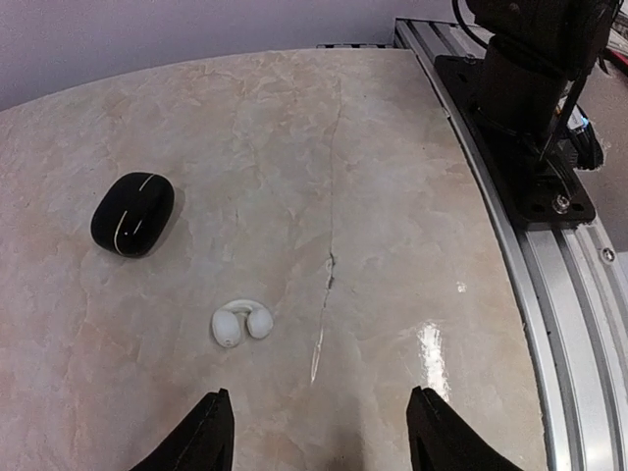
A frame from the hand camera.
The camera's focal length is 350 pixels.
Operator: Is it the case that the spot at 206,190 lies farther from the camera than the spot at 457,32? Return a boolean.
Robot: False
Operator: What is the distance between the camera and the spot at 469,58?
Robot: 27.5cm.
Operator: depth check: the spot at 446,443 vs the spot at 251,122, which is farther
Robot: The spot at 251,122.
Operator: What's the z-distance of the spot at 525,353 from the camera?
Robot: 14.3cm.
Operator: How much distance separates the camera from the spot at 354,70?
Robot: 28.6cm.
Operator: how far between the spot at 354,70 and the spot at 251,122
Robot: 11.3cm.
